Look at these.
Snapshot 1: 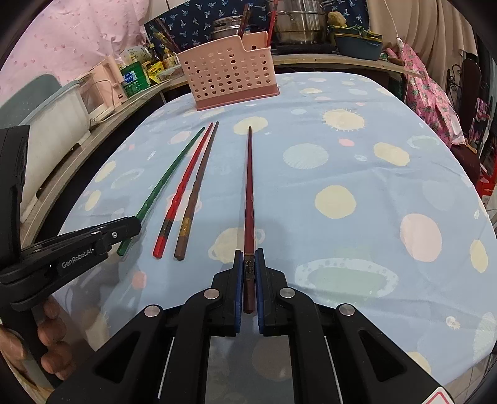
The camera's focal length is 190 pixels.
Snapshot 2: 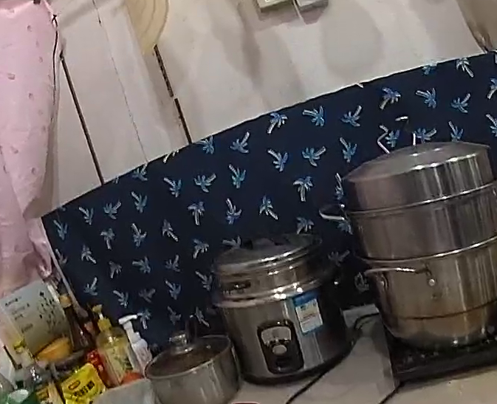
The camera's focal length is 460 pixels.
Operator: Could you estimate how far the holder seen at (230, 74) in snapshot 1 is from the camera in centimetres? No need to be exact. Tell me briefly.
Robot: Depth: 31 cm.
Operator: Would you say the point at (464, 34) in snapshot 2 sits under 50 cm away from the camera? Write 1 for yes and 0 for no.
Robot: 0
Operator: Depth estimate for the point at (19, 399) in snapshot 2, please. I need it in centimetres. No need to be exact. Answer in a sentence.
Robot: The camera is 69 cm from the point at (19, 399) in snapshot 2.
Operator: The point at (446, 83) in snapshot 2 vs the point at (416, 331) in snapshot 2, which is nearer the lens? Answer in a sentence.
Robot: The point at (416, 331) in snapshot 2 is nearer.
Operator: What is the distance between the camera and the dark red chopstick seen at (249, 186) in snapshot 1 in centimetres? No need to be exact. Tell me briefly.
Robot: About 18 cm.
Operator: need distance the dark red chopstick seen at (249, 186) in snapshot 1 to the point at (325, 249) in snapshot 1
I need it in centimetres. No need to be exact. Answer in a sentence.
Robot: That's roughly 9 cm.
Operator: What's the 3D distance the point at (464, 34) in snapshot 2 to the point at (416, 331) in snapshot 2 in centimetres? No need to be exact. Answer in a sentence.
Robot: The distance is about 81 cm.
